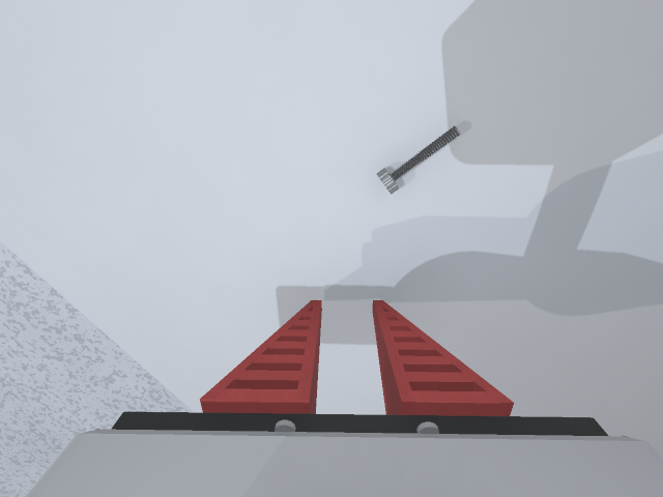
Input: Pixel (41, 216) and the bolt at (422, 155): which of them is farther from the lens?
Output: pixel (41, 216)
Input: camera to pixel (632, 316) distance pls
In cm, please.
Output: 14
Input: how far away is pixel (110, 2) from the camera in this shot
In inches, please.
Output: 4
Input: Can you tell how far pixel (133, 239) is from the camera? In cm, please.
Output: 13
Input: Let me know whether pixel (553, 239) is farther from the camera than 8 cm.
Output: Yes.
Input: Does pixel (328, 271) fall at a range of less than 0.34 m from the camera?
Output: Yes.
